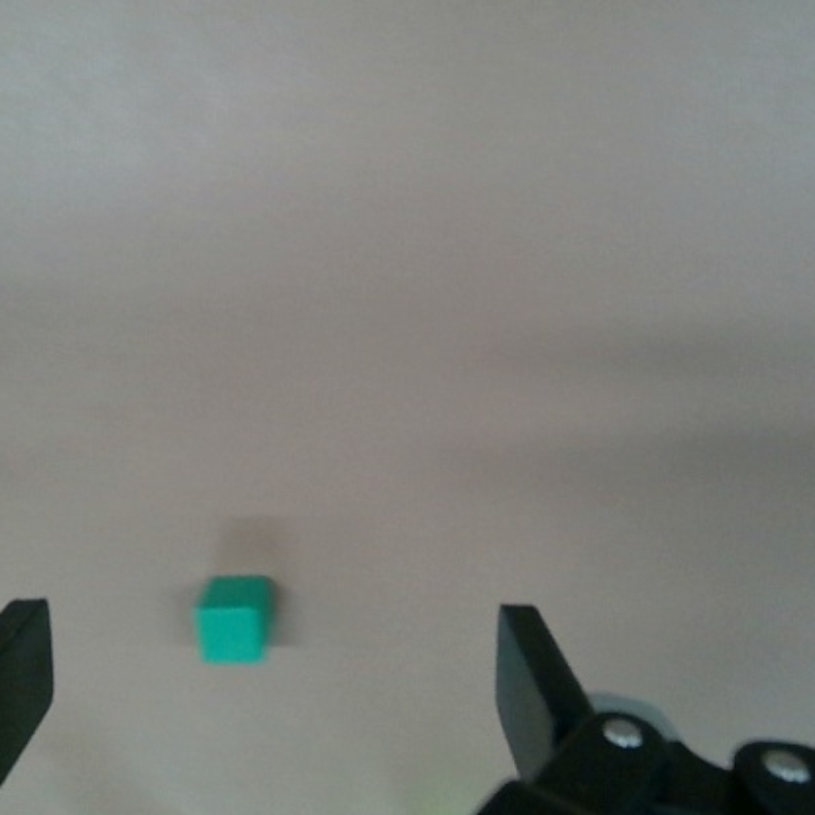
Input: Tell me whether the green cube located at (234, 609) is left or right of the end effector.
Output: Left.
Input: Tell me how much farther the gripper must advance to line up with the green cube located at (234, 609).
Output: 392 mm.
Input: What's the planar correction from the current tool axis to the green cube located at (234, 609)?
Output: Left: 60 mm and down: 186 mm.
